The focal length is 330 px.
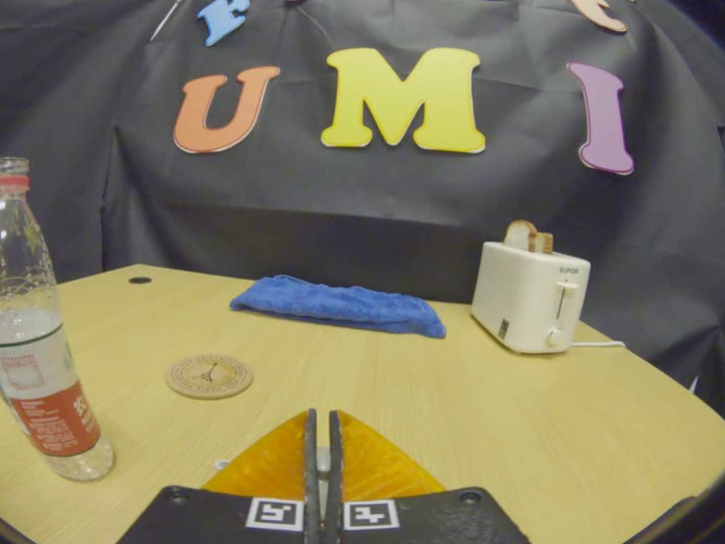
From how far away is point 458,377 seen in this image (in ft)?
1.20

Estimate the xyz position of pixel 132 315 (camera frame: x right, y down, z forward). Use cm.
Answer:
(-37.7, 8.1, 42.1)

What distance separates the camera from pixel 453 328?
0.55 metres

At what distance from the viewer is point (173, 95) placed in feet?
2.31

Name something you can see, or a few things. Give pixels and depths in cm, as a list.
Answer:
- coaster (207, 374): 29.6 cm
- tabletop (486, 407): 29.5 cm

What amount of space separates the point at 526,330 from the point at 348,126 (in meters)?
0.59

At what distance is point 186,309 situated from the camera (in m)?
0.49

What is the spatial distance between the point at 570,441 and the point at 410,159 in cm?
62.9

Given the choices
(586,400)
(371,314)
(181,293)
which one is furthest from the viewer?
(181,293)

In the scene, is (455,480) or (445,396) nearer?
(455,480)

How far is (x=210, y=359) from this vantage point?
0.33 m

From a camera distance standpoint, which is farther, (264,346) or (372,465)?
(264,346)

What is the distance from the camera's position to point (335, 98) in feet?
2.13

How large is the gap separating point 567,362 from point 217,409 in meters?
0.48

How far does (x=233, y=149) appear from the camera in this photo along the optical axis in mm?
702

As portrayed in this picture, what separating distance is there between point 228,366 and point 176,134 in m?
0.79

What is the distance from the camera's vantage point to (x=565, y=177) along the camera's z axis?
1.802 ft

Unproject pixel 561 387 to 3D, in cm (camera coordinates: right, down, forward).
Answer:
(26.2, 16.5, 32.8)
